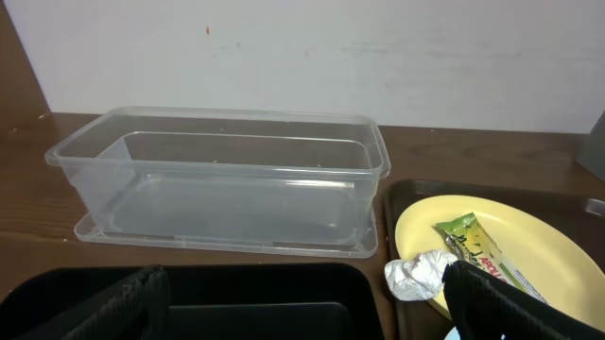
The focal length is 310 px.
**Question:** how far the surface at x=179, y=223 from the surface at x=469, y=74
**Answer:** Approximately 53 cm.

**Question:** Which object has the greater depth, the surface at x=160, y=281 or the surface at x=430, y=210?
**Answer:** The surface at x=430, y=210 lies farther out.

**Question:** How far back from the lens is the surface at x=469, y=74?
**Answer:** 55 cm from the camera.

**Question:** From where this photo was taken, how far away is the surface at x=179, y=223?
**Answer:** Somewhere near 32 cm.

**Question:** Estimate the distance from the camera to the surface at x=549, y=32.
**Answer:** 51 cm or so.

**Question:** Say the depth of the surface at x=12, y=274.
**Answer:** Approximately 29 cm.

